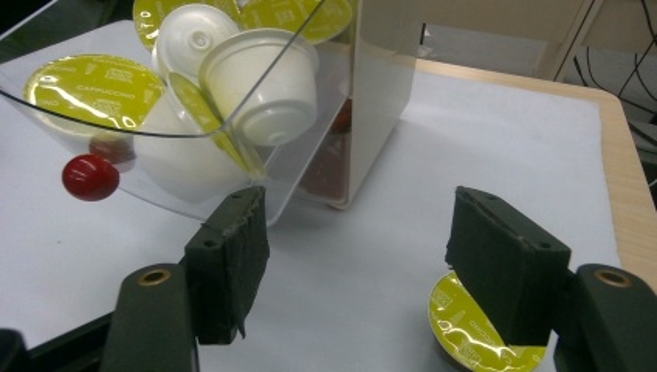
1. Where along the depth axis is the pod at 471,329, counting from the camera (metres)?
0.155m
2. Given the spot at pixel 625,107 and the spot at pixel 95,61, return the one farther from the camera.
the spot at pixel 625,107
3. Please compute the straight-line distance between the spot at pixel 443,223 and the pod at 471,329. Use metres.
0.102m
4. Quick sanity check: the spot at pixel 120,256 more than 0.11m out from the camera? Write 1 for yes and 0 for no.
1
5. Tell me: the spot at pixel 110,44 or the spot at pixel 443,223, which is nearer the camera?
the spot at pixel 110,44
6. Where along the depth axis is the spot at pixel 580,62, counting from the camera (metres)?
1.845m
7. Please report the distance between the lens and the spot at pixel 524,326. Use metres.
0.072m
